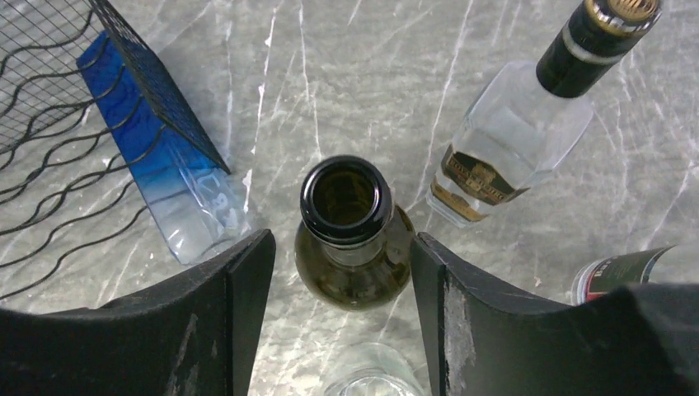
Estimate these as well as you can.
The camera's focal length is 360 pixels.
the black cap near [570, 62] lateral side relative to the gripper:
right
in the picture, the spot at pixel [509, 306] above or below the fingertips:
below
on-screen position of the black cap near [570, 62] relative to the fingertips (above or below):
above
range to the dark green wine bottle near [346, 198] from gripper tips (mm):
35
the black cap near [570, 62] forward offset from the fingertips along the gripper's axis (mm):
72
